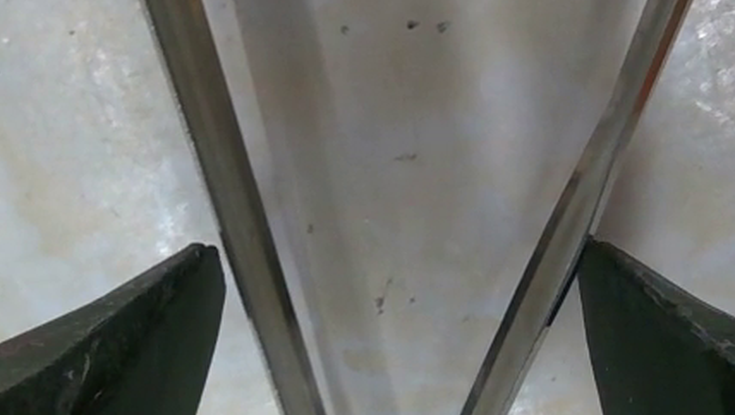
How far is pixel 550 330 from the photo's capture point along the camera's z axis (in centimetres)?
15.9

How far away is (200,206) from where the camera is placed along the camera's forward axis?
16.0 cm

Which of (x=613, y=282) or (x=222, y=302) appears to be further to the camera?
(x=222, y=302)

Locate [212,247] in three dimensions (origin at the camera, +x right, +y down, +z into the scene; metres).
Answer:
(-0.030, 0.008, 0.150)

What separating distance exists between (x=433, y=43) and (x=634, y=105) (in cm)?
4.0

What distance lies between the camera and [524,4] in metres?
0.132

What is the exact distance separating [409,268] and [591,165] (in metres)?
0.044

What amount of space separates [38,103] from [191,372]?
66 mm

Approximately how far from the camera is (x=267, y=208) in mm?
157

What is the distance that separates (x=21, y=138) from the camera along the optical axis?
159 millimetres

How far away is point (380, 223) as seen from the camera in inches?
6.09

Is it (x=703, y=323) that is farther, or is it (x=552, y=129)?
(x=552, y=129)

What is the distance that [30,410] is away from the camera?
8.0 centimetres

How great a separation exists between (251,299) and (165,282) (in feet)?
0.153

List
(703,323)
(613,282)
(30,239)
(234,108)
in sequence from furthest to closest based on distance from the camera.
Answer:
(30,239) → (234,108) → (613,282) → (703,323)

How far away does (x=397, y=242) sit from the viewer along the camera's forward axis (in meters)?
0.156

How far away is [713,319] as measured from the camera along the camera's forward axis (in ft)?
0.333

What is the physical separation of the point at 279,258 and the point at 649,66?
0.085m

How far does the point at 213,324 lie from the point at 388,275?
37mm

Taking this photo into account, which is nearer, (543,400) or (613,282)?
(613,282)

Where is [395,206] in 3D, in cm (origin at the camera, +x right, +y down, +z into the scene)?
(0.6, 0.0, 15.3)

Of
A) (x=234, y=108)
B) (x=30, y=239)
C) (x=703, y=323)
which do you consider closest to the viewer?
(x=703, y=323)

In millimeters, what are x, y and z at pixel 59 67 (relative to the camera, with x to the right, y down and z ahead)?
(-61, -28, 151)
